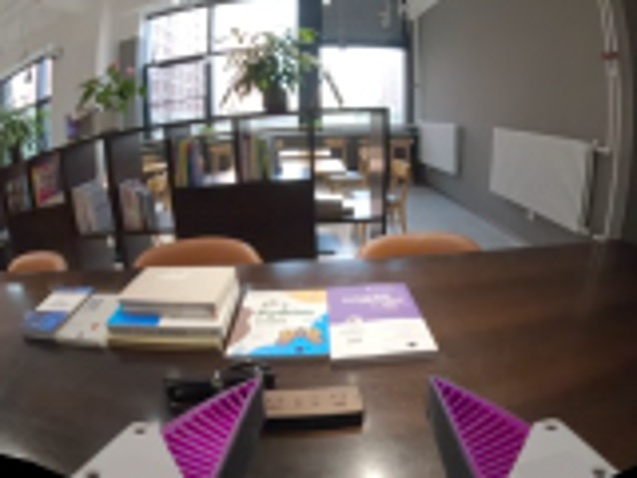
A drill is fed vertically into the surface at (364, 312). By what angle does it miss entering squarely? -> 1°.
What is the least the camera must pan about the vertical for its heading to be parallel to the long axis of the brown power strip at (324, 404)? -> 89°.
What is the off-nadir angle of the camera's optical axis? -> 71°.
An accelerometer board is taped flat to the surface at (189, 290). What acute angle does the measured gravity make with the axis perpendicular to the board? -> 1°.
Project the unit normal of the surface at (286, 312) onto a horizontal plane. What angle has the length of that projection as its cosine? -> 89°.
